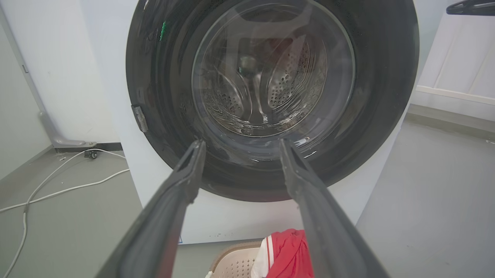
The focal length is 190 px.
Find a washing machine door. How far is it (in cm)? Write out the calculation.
Position in the image: (162, 96)
Edges: (130, 101), (407, 101)
Size in the image = 407 - 130 = 277 px
Real size ~ 49.0 cm
Distance = focal length * real size / size in the image = 190 * 49.0 / 277 = 33.6 cm
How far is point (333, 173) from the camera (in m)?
0.412
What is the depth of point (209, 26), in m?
0.303
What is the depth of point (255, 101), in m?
0.417
